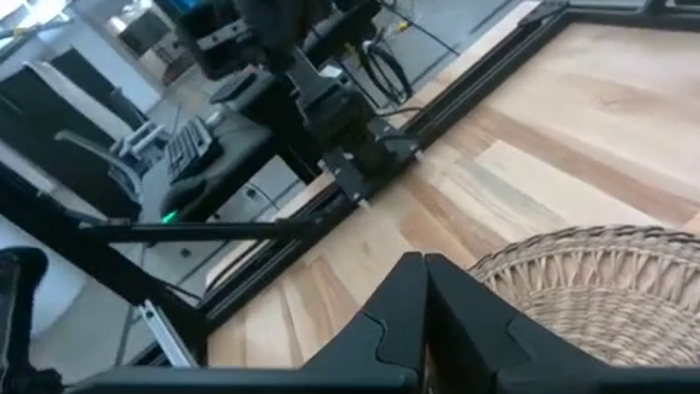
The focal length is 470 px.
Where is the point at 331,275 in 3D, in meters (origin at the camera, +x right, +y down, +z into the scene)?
(-0.023, 0.102, 0.627)

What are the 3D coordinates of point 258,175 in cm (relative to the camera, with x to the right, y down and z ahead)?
(-20.1, -4.8, 106.3)

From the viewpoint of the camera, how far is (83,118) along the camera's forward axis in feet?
12.400

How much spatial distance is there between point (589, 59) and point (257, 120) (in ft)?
2.246

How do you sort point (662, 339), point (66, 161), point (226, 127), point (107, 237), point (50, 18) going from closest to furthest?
point (662, 339) < point (107, 237) < point (226, 127) < point (66, 161) < point (50, 18)

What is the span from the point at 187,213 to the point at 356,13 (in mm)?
568

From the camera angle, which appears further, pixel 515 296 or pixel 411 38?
pixel 411 38

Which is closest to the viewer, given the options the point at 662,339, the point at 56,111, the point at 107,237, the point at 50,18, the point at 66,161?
the point at 662,339

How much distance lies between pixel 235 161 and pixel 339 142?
1.358 feet

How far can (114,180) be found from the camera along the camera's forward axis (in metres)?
3.428

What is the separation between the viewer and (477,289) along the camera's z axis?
84 mm

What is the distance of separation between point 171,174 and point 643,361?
1.058m

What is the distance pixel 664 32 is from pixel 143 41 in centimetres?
506.8

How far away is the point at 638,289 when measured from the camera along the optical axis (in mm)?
351

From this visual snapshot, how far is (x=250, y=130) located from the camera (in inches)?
43.02

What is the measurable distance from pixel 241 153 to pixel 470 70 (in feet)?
1.725

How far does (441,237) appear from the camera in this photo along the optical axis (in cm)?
54.3

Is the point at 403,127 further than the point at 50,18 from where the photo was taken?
No

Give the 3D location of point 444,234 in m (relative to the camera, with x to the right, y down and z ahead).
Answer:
(0.110, 0.043, 0.544)

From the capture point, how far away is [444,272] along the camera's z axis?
93 millimetres

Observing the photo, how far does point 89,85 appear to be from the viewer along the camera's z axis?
12.981ft

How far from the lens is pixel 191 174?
109.4cm
